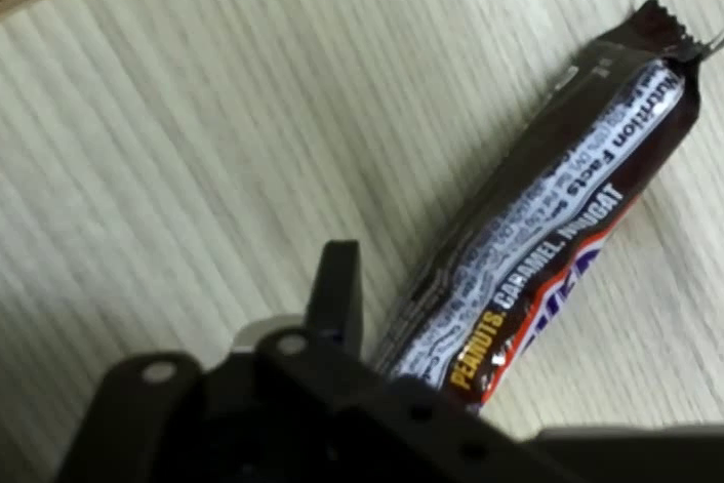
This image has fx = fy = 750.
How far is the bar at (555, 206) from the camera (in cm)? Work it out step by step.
True span: about 3.0 cm
Edges: (497, 164), (603, 241)
Span in pixels = sqrt((603 - 497)^2 + (241 - 164)^2) = 131 px
Depth = focal length * true span / span in pixels = 750 * 3.0 / 131 = 17.2 cm
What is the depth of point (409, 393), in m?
0.095
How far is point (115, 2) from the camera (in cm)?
16.7
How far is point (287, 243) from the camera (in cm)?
18.2
